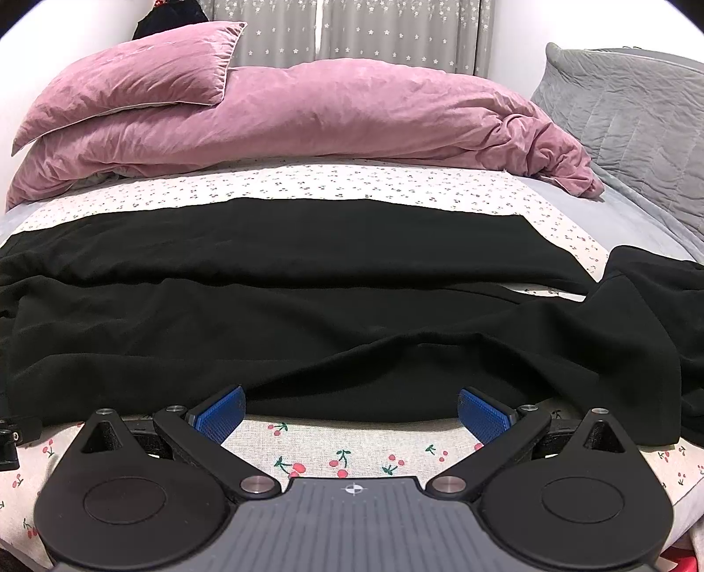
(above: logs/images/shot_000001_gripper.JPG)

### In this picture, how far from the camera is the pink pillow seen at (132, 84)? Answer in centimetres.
46.0 cm

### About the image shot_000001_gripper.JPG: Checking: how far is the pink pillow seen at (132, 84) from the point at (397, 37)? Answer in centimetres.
204.1 cm

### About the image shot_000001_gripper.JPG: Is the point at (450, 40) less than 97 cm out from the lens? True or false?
false

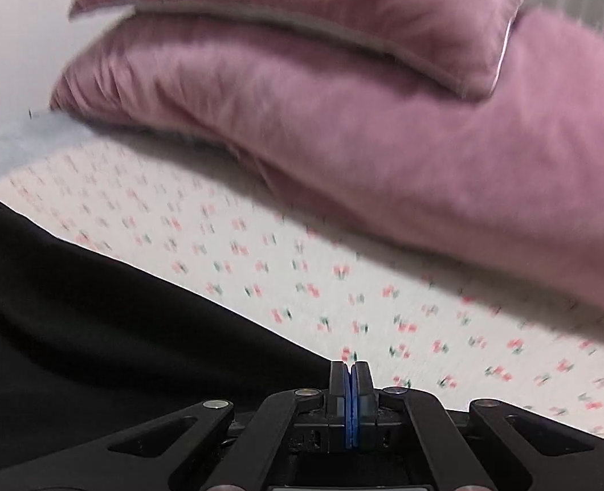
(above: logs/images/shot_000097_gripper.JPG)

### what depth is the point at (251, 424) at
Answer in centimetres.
7.8 cm

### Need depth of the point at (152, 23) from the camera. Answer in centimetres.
50.7 cm

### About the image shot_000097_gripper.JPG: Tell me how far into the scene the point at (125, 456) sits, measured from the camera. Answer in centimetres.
6.3 cm

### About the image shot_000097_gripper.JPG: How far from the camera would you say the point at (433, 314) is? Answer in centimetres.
31.0 cm

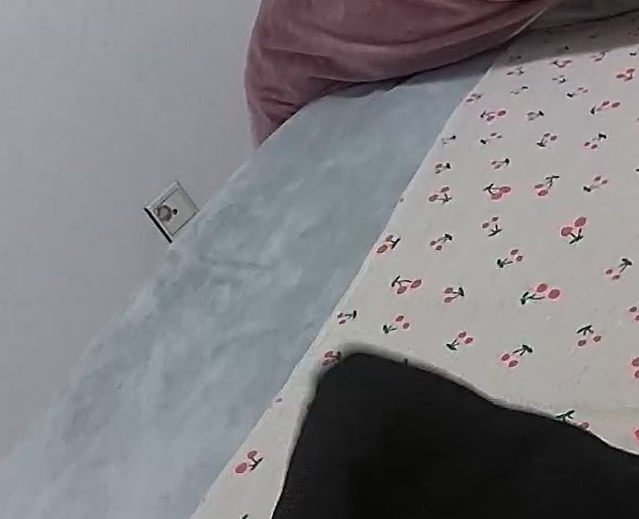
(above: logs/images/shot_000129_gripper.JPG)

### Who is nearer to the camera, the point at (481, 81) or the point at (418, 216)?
the point at (418, 216)

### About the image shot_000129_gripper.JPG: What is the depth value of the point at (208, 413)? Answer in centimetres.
35.8 cm

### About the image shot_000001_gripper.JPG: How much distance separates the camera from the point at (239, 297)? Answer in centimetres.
27.8 cm

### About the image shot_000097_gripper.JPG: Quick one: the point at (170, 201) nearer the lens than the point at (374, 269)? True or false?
false

